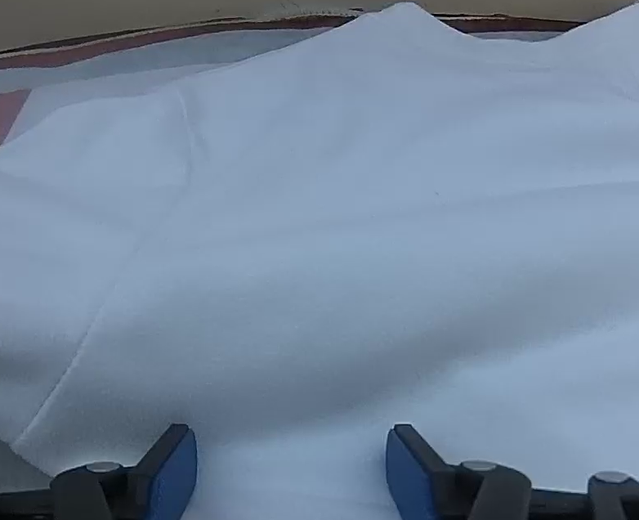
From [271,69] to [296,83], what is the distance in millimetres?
20

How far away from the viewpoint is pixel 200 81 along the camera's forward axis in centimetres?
28.6

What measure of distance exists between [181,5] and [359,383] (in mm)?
278

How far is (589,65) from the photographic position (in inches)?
11.95

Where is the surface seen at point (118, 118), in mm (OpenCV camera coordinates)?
(-87, -63, 252)

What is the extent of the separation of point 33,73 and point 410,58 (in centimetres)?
21.4

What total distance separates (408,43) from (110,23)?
18.1 centimetres

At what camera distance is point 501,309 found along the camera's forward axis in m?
0.166

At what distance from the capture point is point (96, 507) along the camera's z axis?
0.083 m

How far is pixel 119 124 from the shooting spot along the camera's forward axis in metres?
0.250

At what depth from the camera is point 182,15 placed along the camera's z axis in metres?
0.344

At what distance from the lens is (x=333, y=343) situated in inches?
6.15

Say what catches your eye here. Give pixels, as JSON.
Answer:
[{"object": "white garment", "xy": [441, 252]}]

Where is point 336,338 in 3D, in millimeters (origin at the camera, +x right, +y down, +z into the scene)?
(4, 20, 157)

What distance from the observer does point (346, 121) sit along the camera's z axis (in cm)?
24.9
